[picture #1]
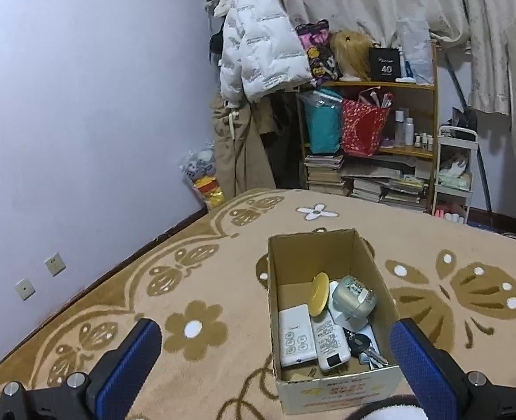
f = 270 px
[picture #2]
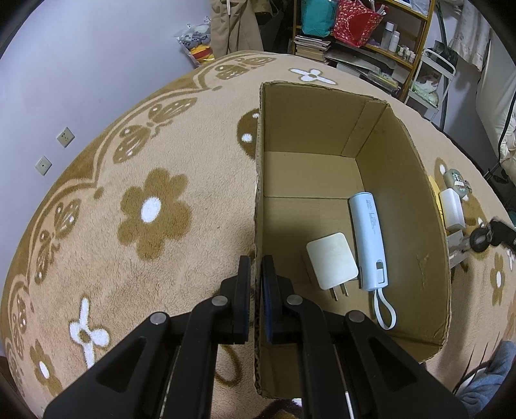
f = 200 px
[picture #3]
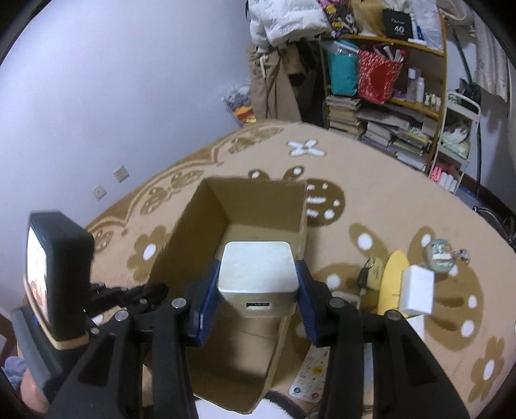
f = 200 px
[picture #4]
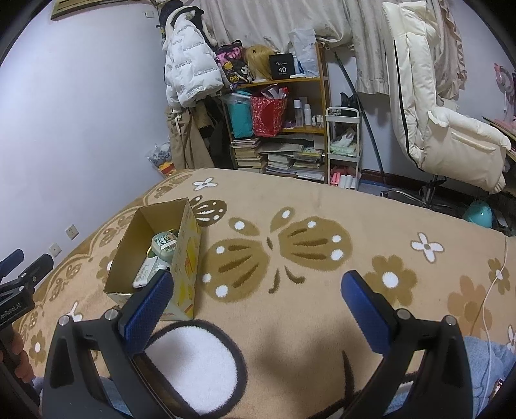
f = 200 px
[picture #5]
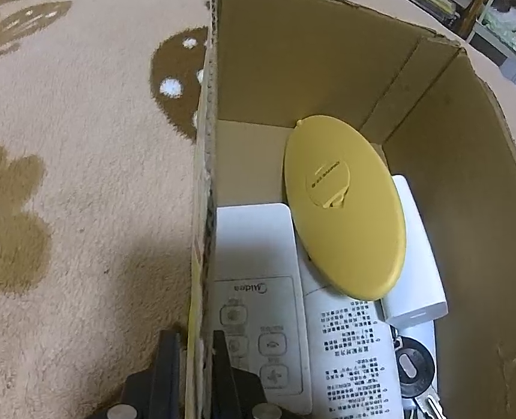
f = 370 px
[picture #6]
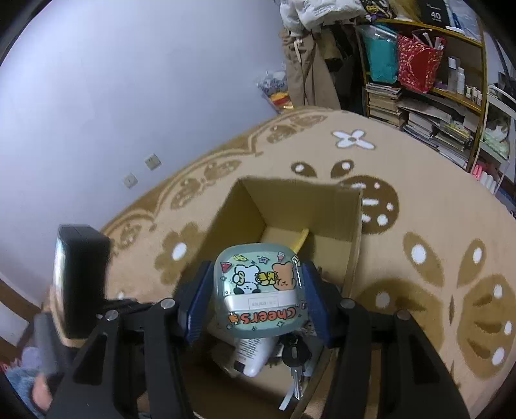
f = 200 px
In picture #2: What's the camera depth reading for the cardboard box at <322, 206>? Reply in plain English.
Estimated at 0.226 m.

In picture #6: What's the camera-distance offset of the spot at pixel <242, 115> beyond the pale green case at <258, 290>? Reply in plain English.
Depth difference is 1.110 m.

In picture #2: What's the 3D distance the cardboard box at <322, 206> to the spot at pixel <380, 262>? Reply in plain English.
About 0.094 m apart.

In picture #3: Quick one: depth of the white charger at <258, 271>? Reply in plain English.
It's about 0.106 m away.

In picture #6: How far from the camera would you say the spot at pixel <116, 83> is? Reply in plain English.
Roughly 0.742 m.

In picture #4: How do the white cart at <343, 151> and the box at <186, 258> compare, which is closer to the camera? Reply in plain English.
The box is the nearer one.

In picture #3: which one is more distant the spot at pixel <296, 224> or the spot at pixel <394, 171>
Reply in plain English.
I think the spot at pixel <394, 171>.

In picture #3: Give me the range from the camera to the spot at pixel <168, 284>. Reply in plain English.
The spot at pixel <168, 284> sits about 0.216 m away.

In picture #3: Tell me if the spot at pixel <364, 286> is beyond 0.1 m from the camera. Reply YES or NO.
YES.

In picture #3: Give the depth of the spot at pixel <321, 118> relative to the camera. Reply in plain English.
Close to 1.140 m.

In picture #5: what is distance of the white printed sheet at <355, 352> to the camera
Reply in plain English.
Maybe 0.146 m.

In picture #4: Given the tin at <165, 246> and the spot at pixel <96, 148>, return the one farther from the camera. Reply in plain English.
It's the spot at pixel <96, 148>.

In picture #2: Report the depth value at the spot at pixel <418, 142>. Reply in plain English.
About 0.282 m from the camera.

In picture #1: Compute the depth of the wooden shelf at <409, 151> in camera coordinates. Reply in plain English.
Maybe 1.123 m.

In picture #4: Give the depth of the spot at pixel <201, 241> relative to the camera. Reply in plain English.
Somewhere near 0.473 m.

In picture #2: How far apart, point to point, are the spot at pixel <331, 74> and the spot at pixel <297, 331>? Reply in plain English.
My estimate is 0.523 m.

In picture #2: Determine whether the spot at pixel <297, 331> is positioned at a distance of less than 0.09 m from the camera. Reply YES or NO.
YES.

